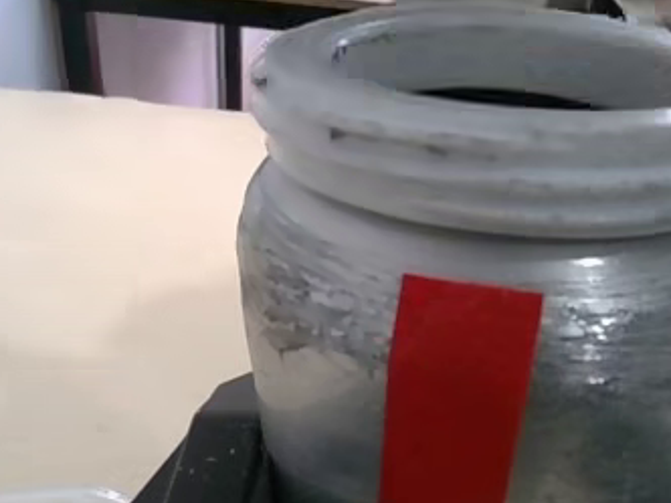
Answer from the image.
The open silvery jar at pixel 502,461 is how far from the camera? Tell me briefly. Maybe 0.056 m.
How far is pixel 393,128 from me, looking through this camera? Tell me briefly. 0.054 m or so.
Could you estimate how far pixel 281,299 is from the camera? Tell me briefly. Looks like 0.062 m.
